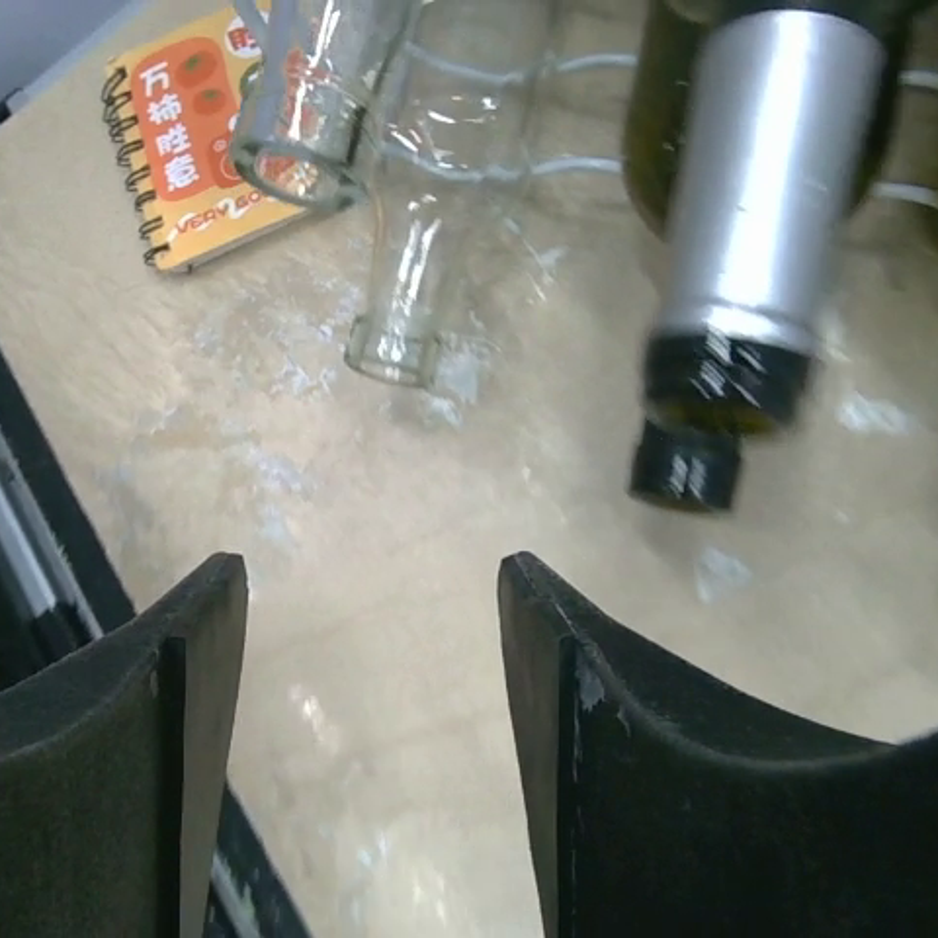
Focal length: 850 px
Q: Determine the left-right offset of the notebook from the fingertips. (Unit: millimeters)
A: Left by 67 mm
Q: Estimate how far from the lens the notebook is. (Unit: millimeters)
A: Roughly 335 mm
